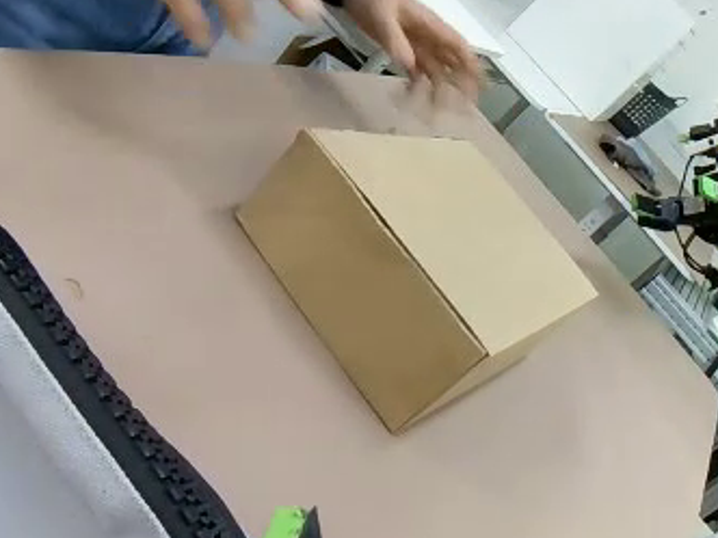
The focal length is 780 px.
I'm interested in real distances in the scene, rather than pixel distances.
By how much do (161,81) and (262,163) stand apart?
10.0cm

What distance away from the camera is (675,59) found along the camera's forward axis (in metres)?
2.986

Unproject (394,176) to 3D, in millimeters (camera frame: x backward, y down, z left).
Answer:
(-506, -60, -22)

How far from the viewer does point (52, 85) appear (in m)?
0.473

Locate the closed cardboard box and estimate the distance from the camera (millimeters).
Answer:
(414, 258), 448 millimeters

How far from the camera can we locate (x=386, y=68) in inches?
53.14

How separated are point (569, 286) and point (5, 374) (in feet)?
1.479

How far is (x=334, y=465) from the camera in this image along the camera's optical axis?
16.68 inches

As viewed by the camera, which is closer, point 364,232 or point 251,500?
point 251,500

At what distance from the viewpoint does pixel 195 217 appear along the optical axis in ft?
1.610

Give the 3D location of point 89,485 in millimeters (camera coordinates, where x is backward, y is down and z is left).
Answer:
(-220, 63, 82)

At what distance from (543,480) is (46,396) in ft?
1.352

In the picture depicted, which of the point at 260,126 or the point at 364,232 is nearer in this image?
the point at 364,232

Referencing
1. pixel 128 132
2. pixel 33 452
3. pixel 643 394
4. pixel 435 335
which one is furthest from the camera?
pixel 643 394

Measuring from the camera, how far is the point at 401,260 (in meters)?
0.449

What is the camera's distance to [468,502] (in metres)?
0.475

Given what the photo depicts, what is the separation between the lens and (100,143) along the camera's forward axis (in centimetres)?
47.1

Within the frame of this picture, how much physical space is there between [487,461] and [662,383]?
42.0 centimetres
